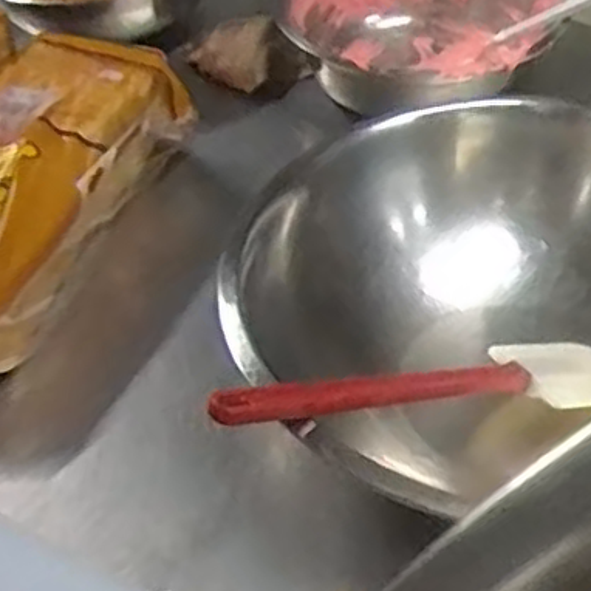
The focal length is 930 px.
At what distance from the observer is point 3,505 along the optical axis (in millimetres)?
620

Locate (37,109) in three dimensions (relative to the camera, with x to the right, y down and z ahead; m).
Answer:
(-0.216, -0.156, 0.786)

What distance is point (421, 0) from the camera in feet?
3.502

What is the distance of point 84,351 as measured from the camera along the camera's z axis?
73.7cm

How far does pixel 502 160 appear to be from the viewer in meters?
0.694

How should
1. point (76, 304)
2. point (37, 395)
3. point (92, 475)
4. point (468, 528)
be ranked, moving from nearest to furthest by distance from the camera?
point (468, 528) < point (92, 475) < point (37, 395) < point (76, 304)

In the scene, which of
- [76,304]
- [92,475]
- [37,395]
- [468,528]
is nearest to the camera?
[468,528]

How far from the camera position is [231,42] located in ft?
3.205

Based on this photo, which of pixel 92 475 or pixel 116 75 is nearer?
pixel 92 475

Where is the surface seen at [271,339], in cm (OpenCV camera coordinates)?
(-1.9, 3.4, 72.3)

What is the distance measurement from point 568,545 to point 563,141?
0.572 metres

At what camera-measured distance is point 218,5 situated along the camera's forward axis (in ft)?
3.815

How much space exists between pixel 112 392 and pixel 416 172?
0.930 ft

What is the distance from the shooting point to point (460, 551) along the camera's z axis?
14.9cm

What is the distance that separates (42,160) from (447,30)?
54.3cm

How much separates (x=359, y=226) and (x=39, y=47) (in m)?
0.358

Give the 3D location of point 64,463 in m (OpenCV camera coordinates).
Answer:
(-0.164, 0.119, 0.652)

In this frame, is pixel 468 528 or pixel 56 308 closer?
pixel 468 528

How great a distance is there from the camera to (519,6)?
972 millimetres

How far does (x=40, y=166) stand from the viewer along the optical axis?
73.0 centimetres

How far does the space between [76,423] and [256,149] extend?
0.376 metres

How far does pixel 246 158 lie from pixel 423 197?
11.10 inches
